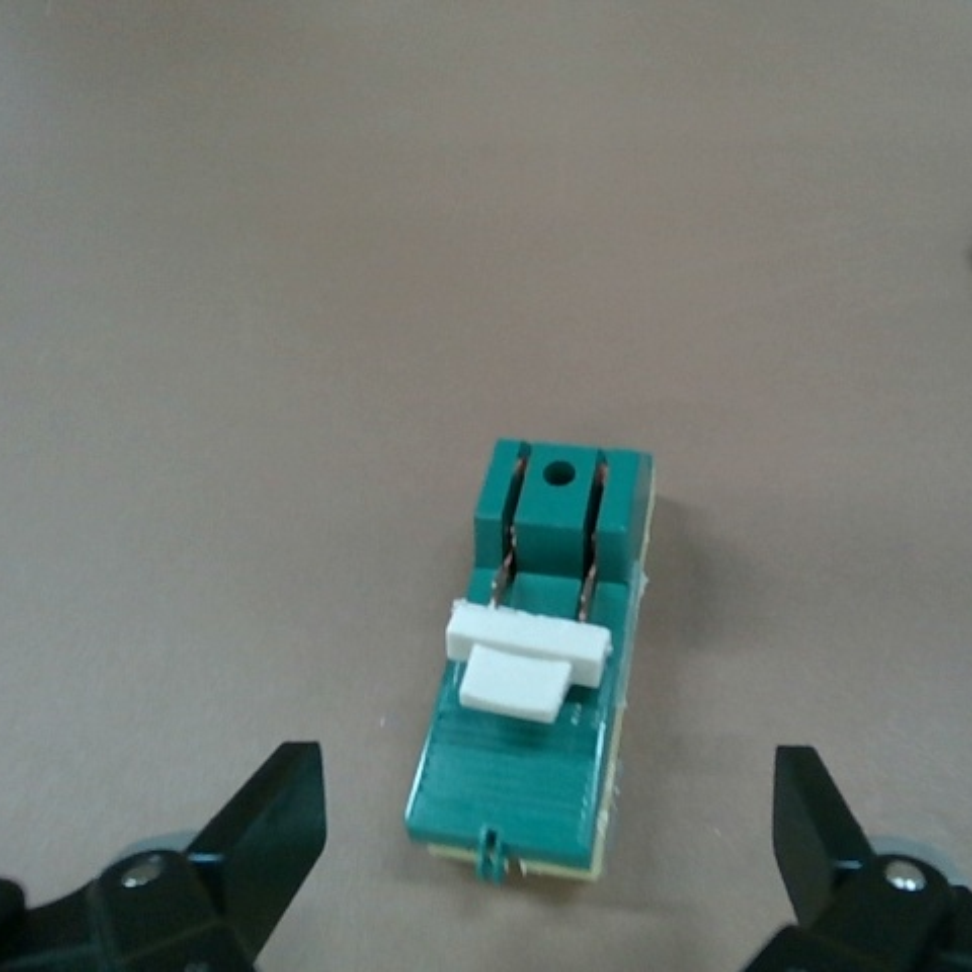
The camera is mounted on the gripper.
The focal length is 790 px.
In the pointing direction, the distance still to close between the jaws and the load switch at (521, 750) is 2 cm.
